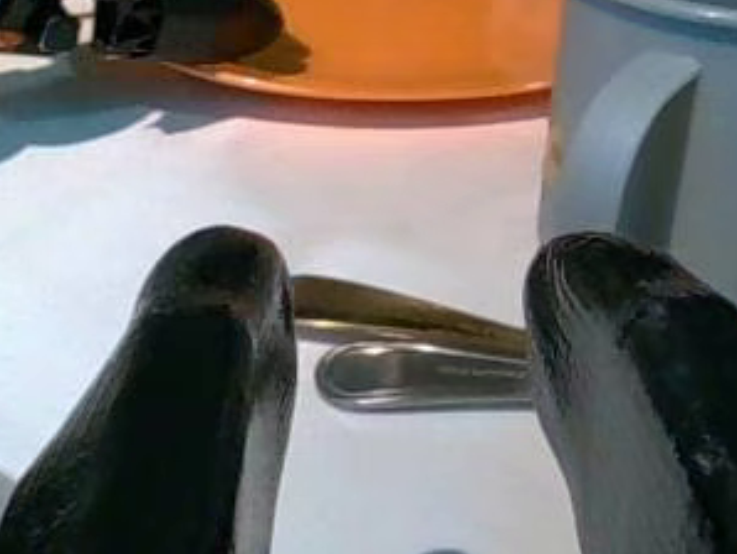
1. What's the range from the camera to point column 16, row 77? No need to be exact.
14 in
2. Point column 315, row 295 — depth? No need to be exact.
9 in
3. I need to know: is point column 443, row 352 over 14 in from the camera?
nope
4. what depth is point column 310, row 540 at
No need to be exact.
7 in
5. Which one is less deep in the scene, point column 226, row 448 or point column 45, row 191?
point column 226, row 448
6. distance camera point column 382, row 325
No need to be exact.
9 in
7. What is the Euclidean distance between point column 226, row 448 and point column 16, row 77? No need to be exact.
12 in
